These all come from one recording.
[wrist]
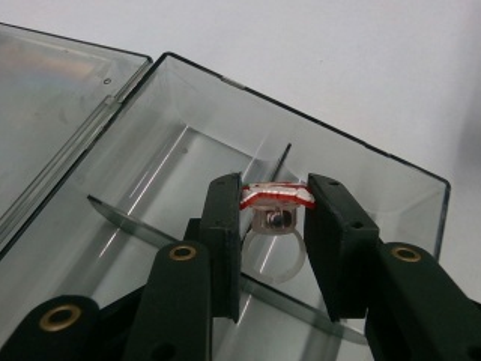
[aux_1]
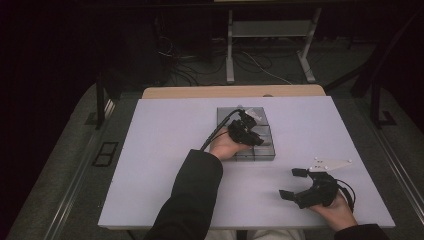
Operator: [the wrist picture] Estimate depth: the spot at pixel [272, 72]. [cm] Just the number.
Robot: 19.6
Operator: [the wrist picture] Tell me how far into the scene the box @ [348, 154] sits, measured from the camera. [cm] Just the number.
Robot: 13.4
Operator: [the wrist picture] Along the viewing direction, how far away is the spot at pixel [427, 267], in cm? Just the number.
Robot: 6.6
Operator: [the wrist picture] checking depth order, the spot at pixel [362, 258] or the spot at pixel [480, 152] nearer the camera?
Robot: spot at pixel [362, 258]
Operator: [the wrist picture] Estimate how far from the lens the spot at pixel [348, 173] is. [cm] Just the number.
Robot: 14.6
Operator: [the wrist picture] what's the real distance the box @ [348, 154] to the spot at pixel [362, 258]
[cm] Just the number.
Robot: 6.7
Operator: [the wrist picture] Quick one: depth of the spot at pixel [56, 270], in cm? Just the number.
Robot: 13.4
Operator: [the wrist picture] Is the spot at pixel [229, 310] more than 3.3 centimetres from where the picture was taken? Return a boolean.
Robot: True
